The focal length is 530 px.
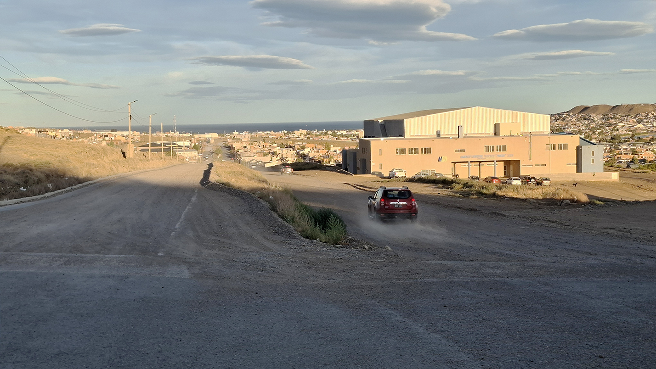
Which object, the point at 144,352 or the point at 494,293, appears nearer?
the point at 144,352

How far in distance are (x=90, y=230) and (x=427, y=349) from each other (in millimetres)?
12350

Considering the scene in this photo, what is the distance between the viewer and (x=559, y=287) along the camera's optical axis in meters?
9.45

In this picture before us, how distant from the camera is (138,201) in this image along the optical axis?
23.6 metres

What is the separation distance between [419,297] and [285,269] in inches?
128

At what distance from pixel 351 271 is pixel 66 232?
876 centimetres

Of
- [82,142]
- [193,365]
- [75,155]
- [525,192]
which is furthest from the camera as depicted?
[82,142]

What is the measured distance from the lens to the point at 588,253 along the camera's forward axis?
1351cm

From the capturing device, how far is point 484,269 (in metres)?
11.3

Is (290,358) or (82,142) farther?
(82,142)

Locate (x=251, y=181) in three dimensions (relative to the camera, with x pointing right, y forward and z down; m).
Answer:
(-5.07, 35.12, -0.17)

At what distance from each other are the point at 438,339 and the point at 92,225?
13.1 meters

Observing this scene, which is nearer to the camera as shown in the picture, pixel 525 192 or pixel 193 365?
pixel 193 365

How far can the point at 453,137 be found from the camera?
79.9 meters

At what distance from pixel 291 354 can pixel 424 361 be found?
1.52 metres

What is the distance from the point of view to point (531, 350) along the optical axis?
6.23 meters

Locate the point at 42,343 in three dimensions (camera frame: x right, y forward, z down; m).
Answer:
(-3.44, 6.38, 1.92)

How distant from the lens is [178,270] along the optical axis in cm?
1059

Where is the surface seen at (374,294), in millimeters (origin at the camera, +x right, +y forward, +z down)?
(785, 9008, 1870)

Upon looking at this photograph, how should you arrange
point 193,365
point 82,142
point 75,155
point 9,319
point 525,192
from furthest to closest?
point 82,142 → point 75,155 → point 525,192 → point 9,319 → point 193,365

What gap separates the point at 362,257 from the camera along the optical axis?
12578 millimetres

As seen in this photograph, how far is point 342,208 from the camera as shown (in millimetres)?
28141

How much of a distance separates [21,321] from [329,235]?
874 centimetres
